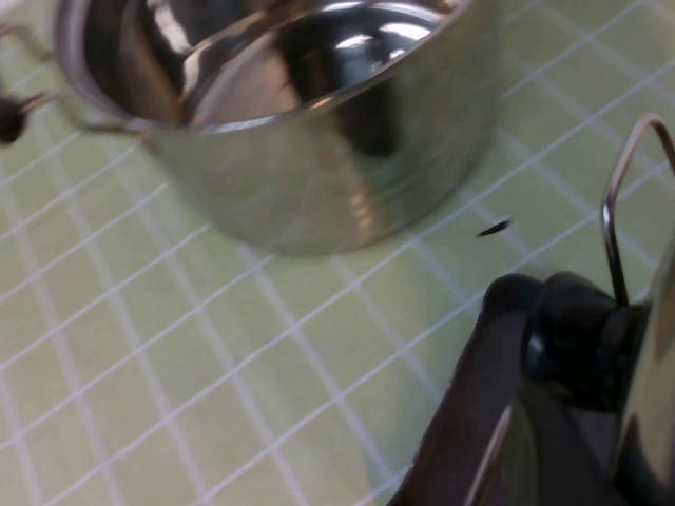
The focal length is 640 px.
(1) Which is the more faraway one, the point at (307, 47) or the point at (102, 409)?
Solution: The point at (307, 47) is further.
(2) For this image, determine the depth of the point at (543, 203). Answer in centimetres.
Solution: Its depth is about 35 cm.
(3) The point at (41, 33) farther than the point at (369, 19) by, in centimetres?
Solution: Roughly 11 cm farther from the camera.
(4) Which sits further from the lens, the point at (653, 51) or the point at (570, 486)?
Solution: The point at (653, 51) is further.
